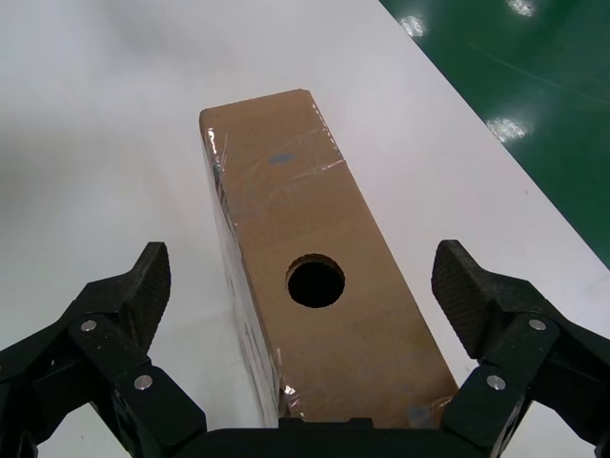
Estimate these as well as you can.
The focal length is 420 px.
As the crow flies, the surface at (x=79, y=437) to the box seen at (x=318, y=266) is 277mm.
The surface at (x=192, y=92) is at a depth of 492mm.
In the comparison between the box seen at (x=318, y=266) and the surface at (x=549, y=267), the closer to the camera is the box seen at (x=318, y=266).
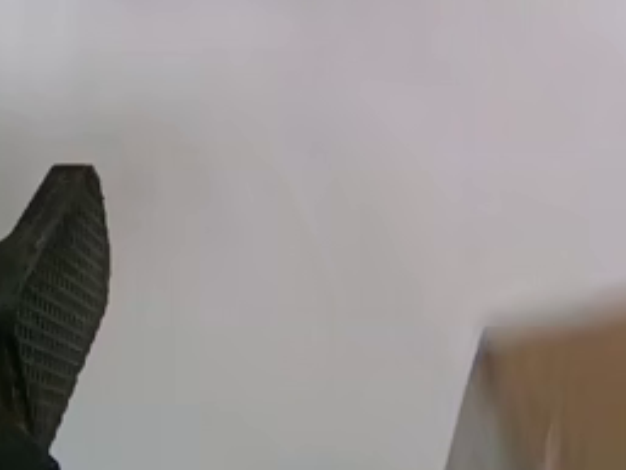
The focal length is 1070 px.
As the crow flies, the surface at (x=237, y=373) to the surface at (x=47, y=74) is 202mm.
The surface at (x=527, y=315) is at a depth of 467mm.
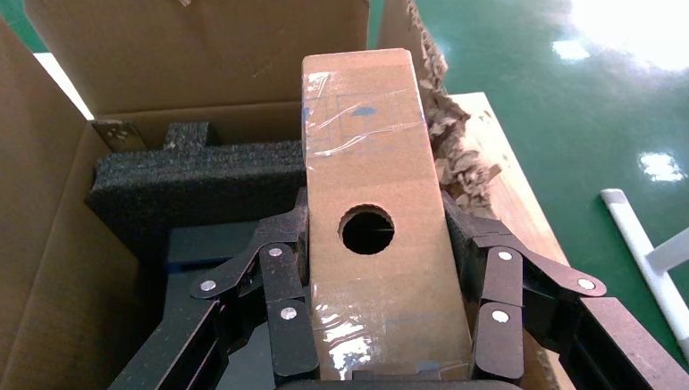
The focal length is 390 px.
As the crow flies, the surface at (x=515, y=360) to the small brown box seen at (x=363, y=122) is 105mm.
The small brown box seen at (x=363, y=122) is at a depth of 157mm.
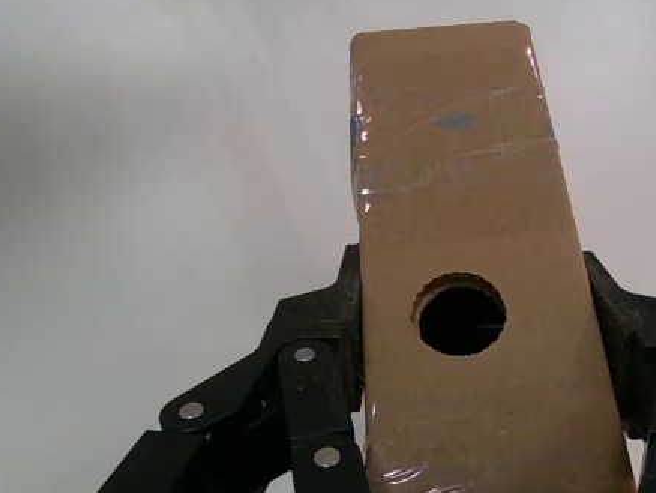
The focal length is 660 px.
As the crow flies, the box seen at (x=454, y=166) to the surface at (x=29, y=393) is 330mm.
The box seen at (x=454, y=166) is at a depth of 155mm.
